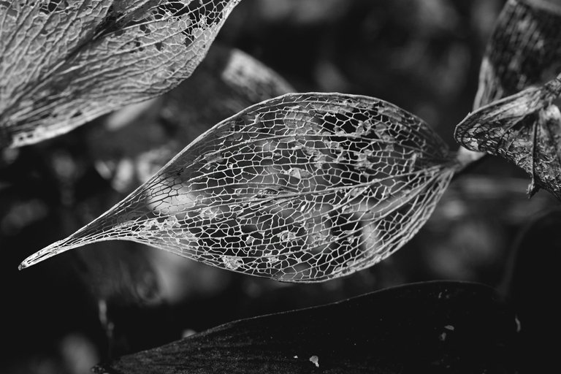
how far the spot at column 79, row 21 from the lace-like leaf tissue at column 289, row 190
Approx. 0.044 m.
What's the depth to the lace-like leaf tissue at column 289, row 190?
Approx. 0.151 m.
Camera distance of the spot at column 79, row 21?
Approx. 0.151 m.
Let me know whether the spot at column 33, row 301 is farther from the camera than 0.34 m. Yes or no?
No.
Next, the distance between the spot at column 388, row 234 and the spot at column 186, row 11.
Approx. 0.051 m.
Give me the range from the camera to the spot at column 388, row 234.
Approx. 0.159 m.
